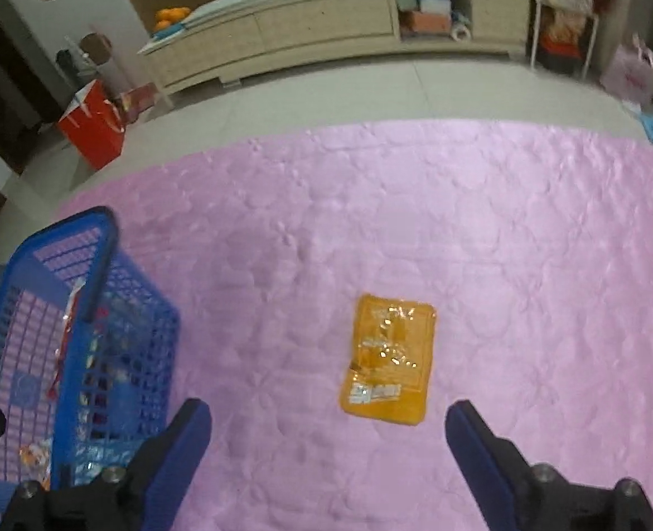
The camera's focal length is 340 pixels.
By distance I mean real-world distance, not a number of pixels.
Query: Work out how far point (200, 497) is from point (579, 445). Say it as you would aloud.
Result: twenty-eight centimetres
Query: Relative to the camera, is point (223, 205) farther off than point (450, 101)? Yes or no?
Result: no
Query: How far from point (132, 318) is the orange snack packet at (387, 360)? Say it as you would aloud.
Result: nineteen centimetres
